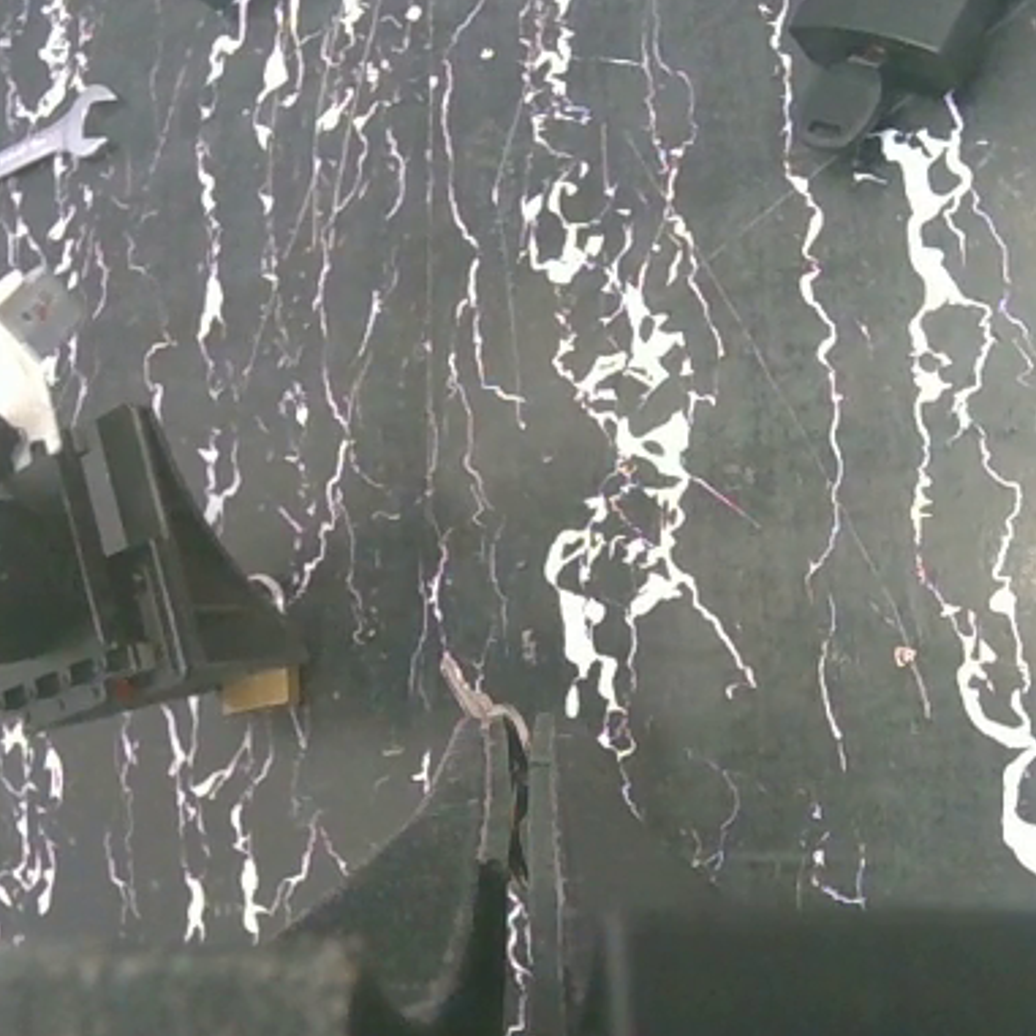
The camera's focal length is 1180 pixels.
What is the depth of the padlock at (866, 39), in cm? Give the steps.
True size ≈ 5.6 cm
Edge pixels: (795, 39), (982, 39)
Size in the image = 982 - 795 = 187 px
Distance = focal length * true size / size in the image = 1180 * 5.6 / 187 = 35.3 cm
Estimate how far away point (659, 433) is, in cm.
40.3
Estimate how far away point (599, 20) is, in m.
0.437
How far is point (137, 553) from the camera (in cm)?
39.5
